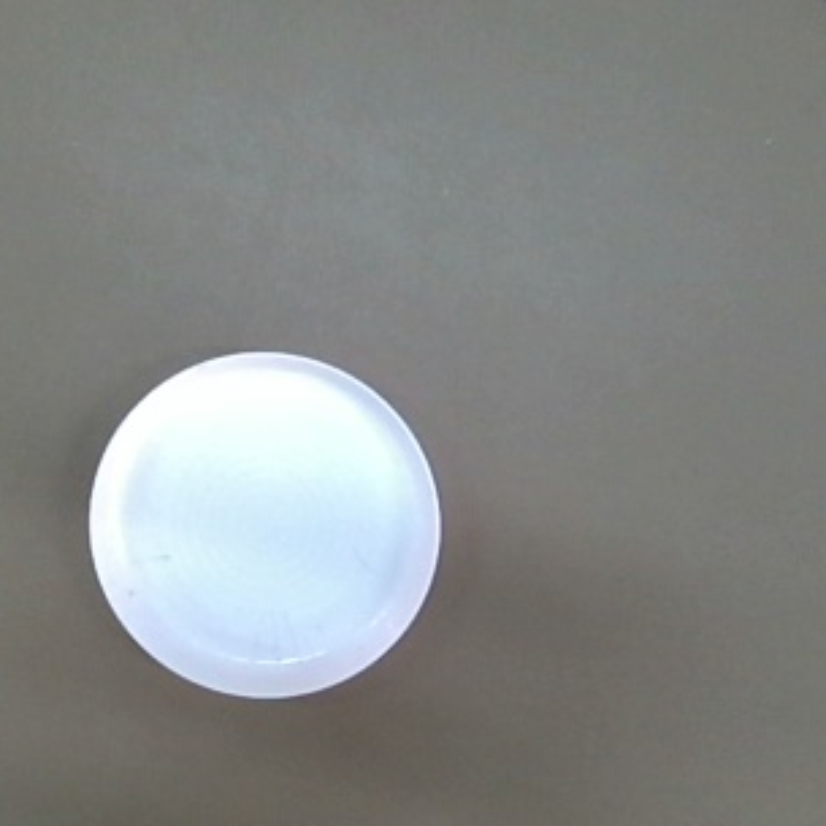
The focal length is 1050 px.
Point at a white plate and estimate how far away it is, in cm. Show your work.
Location: (264, 521)
Opposite edges: (108, 447), (421, 603)
Size in the image = sqrt((421 - 108)^2 + (603 - 447)^2) = 350 px
Real size ≈ 18.4 cm
Depth = focal length * real size / size in the image = 1050 * 18.4 / 350 = 55.2 cm
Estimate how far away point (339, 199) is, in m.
0.538
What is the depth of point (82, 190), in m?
0.547
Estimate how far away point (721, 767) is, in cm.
57.3
